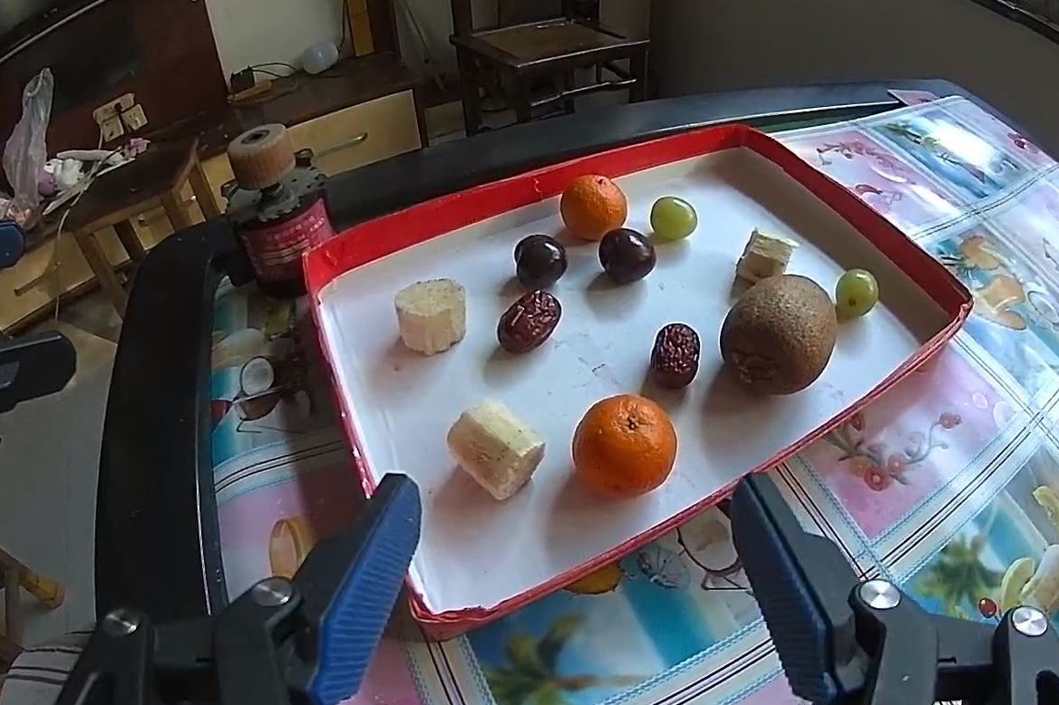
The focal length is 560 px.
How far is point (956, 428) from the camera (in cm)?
22.0
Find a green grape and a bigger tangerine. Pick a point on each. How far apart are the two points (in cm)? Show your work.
Green grape: at (672, 217), depth ≈ 29.2 cm
Bigger tangerine: at (626, 441), depth ≈ 18.2 cm
Difference in the image plane ≈ 10.6 cm
Depth difference = 29.2 − 18.2 = 11.0 cm
Straight-line distance = √(difference in the image plane² + depth difference²) = √(10.6² + 11.0²) = 15.3 cm
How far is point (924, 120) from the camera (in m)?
0.441
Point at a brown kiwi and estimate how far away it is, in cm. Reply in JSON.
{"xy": [778, 335], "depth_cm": 20.8}
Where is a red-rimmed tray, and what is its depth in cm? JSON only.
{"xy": [486, 556], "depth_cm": 18.4}
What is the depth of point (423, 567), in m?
0.180
